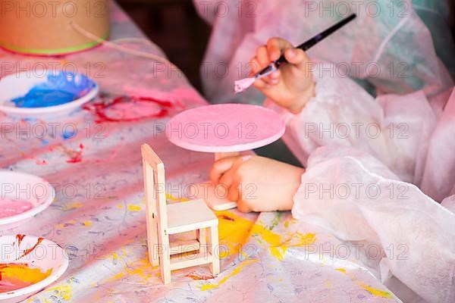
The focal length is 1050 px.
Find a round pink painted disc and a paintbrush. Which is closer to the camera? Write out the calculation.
Round pink painted disc: pixel (225, 128), depth ≈ 123.4 cm
Paintbrush: pixel (283, 59), depth ≈ 138.7 cm
Comparison: 123.4 < 138.7
Closer: round pink painted disc
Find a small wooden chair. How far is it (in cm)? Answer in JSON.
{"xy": [176, 224], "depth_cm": 110.9}
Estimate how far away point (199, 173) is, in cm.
133.8
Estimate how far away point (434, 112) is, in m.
1.435
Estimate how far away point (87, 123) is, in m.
1.484
